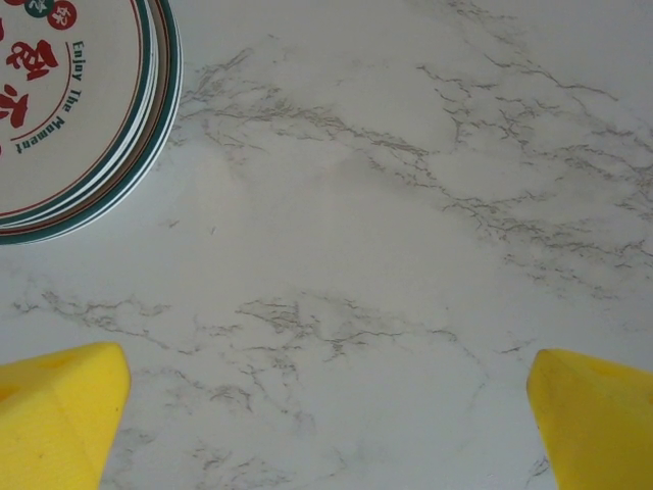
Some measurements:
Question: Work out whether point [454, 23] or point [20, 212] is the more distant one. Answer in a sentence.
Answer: Point [454, 23] is more distant.

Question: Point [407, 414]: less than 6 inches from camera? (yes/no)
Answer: No.

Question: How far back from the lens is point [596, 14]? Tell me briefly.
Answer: Around 9.6 inches.

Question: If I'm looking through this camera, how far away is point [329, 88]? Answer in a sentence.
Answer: It's roughly 9.6 inches from the lens.

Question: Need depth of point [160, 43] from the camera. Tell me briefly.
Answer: About 8.4 inches.

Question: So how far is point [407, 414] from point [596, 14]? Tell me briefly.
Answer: Roughly 10.6 inches.

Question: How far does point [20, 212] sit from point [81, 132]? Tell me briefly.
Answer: Roughly 2.0 inches.

